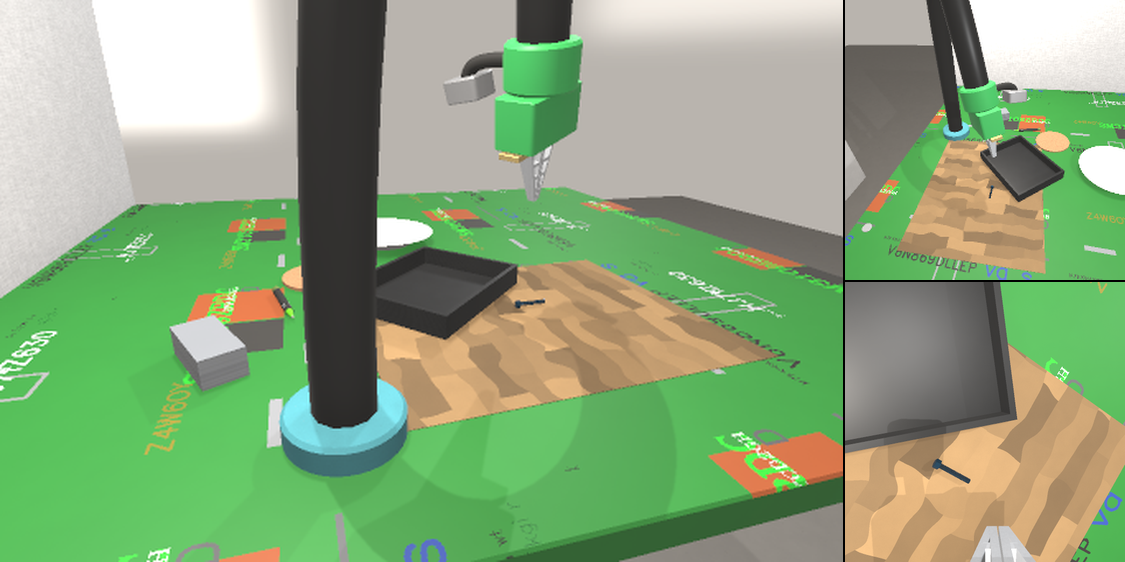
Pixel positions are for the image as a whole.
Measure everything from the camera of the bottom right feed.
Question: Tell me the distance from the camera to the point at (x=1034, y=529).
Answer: 26.1 cm

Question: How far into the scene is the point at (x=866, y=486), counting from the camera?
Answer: 21.2 cm

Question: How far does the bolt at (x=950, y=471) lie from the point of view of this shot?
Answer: 22.3 cm

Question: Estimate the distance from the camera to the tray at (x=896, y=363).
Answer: 20.3 cm

